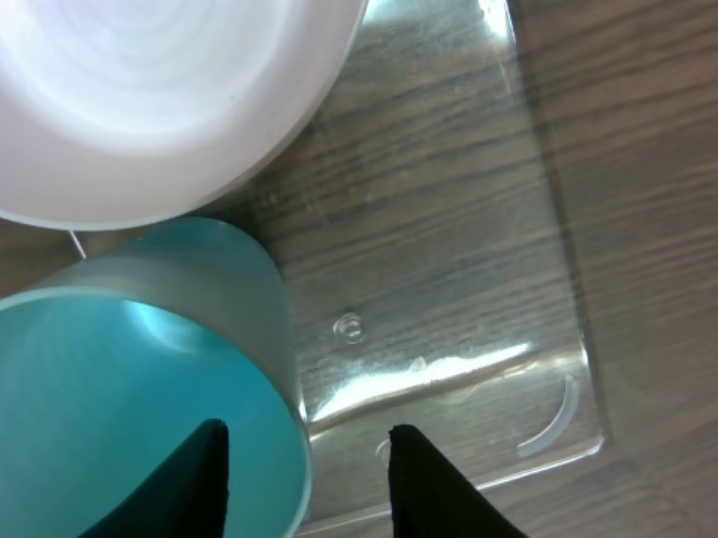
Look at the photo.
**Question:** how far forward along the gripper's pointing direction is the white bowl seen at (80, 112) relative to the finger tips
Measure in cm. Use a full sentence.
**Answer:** The fingertips would draw even with the white bowl after a forward move of 6.9 centimeters.

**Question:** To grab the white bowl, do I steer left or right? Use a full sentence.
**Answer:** Aligning the TCP with the white bowl requires a shift to the left.

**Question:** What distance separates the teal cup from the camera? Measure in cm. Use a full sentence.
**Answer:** The teal cup sits 14.7 centimeters from the camera.

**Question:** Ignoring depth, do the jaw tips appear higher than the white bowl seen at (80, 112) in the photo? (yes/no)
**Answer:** No.

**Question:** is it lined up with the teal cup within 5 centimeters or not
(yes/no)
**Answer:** No

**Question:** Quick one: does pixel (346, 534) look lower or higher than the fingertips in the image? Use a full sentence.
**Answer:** In the image, pixel (346, 534) appears lower than the fingertips.

